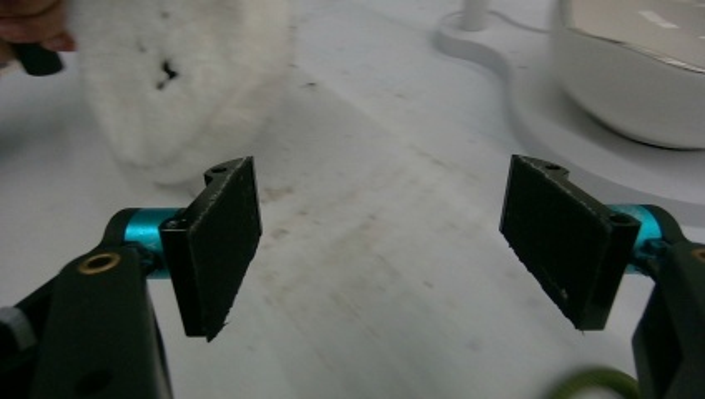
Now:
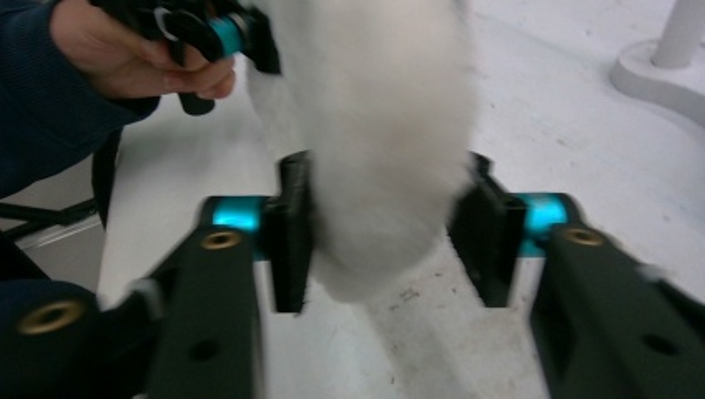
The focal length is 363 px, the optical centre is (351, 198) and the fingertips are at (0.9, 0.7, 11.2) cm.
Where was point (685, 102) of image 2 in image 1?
[483, 55]
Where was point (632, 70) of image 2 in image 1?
[448, 35]
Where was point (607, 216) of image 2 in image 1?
[433, 146]
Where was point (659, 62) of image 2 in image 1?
[465, 27]
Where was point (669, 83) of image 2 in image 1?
[472, 43]
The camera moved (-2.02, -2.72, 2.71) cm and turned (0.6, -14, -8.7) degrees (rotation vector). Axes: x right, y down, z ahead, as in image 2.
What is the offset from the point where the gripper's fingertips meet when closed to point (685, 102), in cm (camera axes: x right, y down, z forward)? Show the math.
Same point in image 1: (483, 55)
Lens distortion: small
Corrected for the turn = (483, 55) rotated by (-0.6, 14, 8.7) degrees = (619, 71)
Shift in x = 619 − 685 = -66 px
Pixels from centre = 619 − 351 = 268 px
Depth = (focal length × move right − pixels from centre × move ahead) ÷ shift = (363 × (-2.02) − 268 × 2.71) ÷ (-66) = (-733.26 − 726.28) ÷ (-66) = -1459.54 ÷ (-66) = 22.1 cm
Right of the camera ≈ 20.5 cm
Down from the camera ≈ -6.0 cm
Offset = (right, down, depth) − fingertips = (20.5, -6.0, 22.1) − (0.9, 0.7, 11.2) = (19.6, -6.7, 10.9) cm
If I closed now, would that point be between the fingertips? no
